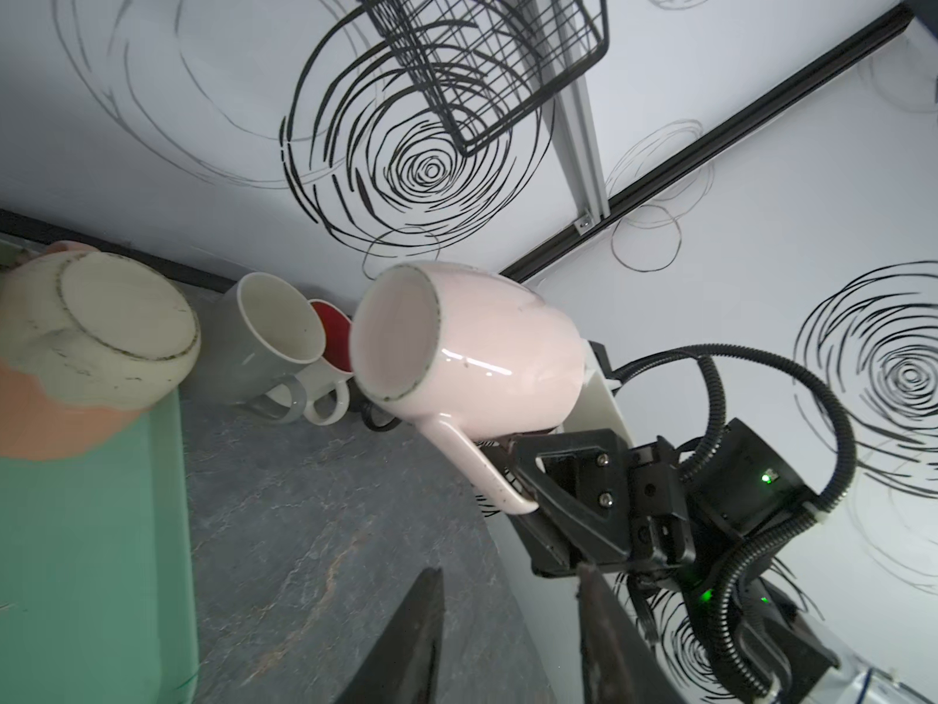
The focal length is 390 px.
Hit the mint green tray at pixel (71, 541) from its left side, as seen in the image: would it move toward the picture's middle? yes
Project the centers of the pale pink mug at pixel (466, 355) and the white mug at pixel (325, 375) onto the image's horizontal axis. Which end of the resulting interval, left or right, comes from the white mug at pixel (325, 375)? left
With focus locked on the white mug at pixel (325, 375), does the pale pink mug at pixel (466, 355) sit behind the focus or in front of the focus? in front of the focus
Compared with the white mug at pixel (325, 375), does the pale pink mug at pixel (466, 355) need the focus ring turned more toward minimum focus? yes
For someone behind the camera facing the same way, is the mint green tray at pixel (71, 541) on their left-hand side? yes
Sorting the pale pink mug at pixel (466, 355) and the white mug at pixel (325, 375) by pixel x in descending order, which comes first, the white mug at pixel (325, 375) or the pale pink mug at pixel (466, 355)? the pale pink mug
